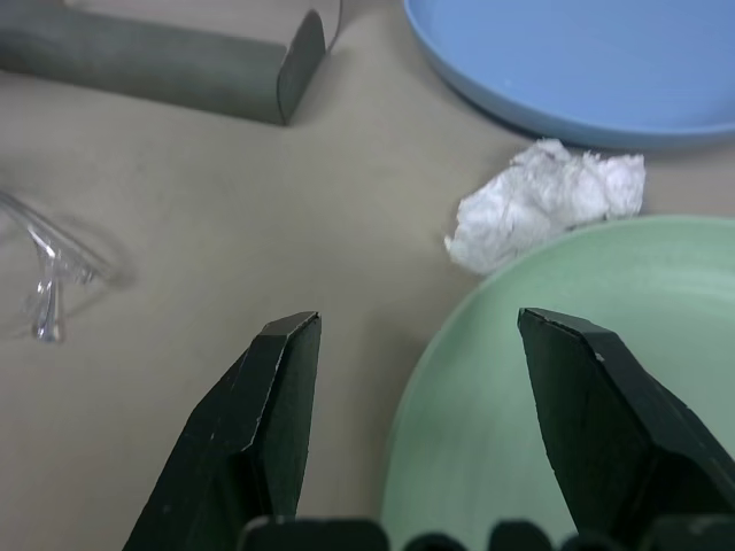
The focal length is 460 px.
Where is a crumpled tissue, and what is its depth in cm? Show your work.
Position in the image: (543, 200)
Opposite edges: (449, 234), (642, 155)
Apparent size = √((642 − 449)² + (234 − 155)²) = 209 px
True size ≈ 7.6 cm
Depth = focal length × true size ÷ apparent size = 460 × 7.6 ÷ 209 = 16.7 cm
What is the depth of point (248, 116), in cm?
18.8
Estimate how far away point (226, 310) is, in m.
0.146
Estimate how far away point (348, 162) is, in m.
0.175
